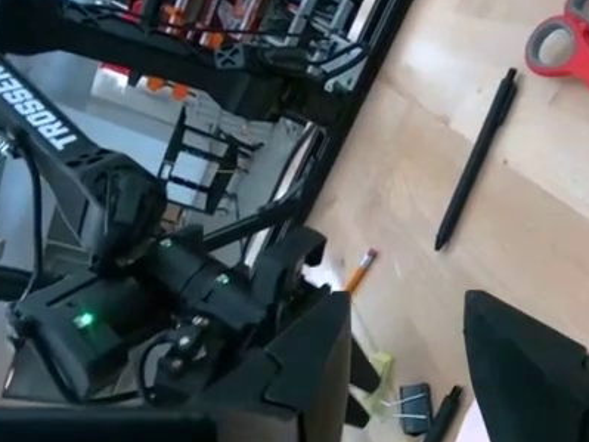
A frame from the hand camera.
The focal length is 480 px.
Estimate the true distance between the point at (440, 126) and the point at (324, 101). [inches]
Approximately 8.6 inches.

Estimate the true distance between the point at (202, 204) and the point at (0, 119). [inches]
Approximately 182.7 inches.

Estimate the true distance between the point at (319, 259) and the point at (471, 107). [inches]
Approximately 7.1 inches.

